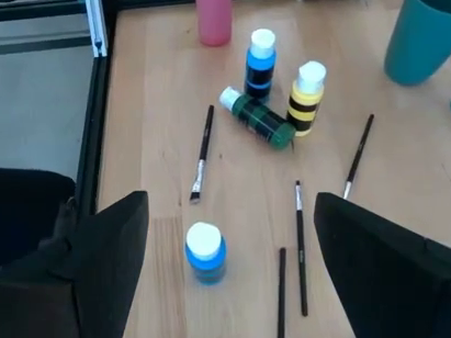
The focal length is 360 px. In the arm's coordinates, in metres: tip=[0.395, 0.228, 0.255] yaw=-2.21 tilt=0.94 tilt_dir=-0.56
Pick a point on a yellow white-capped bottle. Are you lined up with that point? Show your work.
Yellow white-capped bottle: at (307, 87)
Where the gripper would land if it went straight down: (240, 321)
Gap right in the picture ≈ 0.080 m
Gap up in the picture ≈ 0.209 m
Picture right, in the arm's axes = (cos(yaw), sin(yaw)) = (cos(-2.21), sin(-2.21)) = (-0.597, -0.803)
Picture up, in the arm's axes = (-sin(yaw), cos(yaw)) = (0.803, -0.597)
Move = gap right × picture right + gap up × picture up = 0.080 × (-0.597, -0.803) + 0.209 × (0.803, -0.597) = (0.120, -0.189) m
New position = tip + move = (0.395, 0.228) + (0.120, -0.189) = (0.515, 0.039) m
Distance to move = √(0.120² + (-0.189)²) = 0.224 m
Lined up (within 0.02 m)? 0.224 ≥ 0.02, so no
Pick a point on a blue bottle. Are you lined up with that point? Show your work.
Blue bottle: at (261, 56)
Where the gripper would land if it went straight down: (240, 321)
Gap right in the picture ≈ 0.036 m
Gap up in the picture ≈ 0.261 m
Picture right, in the arm's axes = (cos(yaw), sin(yaw)) = (cos(-2.21), sin(-2.21)) = (-0.597, -0.803)
Picture up, in the arm's axes = (-sin(yaw), cos(yaw)) = (0.803, -0.597)
Move = gap right × picture right + gap up × picture up = 0.036 × (-0.597, -0.803) + 0.261 × (0.803, -0.597) = (0.188, -0.185) m
New position = tip + move = (0.395, 0.228) + (0.188, -0.185) = (0.583, 0.043) m
Distance to move = √(0.188² + (-0.185)²) = 0.264 m
Lined up (within 0.02 m)? 0.264 ≥ 0.02, so no
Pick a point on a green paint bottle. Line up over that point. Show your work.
Green paint bottle: at (254, 114)
Where the gripper would land if it went straight down: (240, 321)
Gap right in the picture ≈ 0.026 m
Gap up in the picture ≈ 0.218 m
Picture right, in the arm's axes = (cos(yaw), sin(yaw)) = (cos(-2.21), sin(-2.21)) = (-0.597, -0.803)
Picture up, in the arm's axes = (-sin(yaw), cos(yaw)) = (0.803, -0.597)
Move = gap right × picture right + gap up × picture up = 0.026 × (-0.597, -0.803) + 0.218 × (0.803, -0.597) = (0.160, -0.151) m
New position = tip + move = (0.395, 0.228) + (0.160, -0.151) = (0.555, 0.077) m
Distance to move = √(0.160² + (-0.151)²) = 0.220 m
Already lined up (within 0.02 m)? 0.220 ≥ 0.02, so no
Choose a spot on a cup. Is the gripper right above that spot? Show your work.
Cup: at (439, 18)
Where the gripper would land if it went straight down: (240, 321)
Gap right in the picture ≈ 0.221 m
Gap up in the picture ≈ 0.271 m
Picture right, in the arm's axes = (cos(yaw), sin(yaw)) = (cos(-2.21), sin(-2.21)) = (-0.597, -0.803)
Picture up, in the arm's axes = (-sin(yaw), cos(yaw)) = (0.803, -0.597)
Move = gap right × picture right + gap up × picture up = 0.221 × (-0.597, -0.803) + 0.271 × (0.803, -0.597) = (0.086, -0.339) m
New position = tip + move = (0.395, 0.228) + (0.086, -0.339) = (0.481, -0.111) m
Distance to move = √(0.086² + (-0.339)²) = 0.350 m
Lined up (within 0.02 m)? 0.350 ≥ 0.02, so no
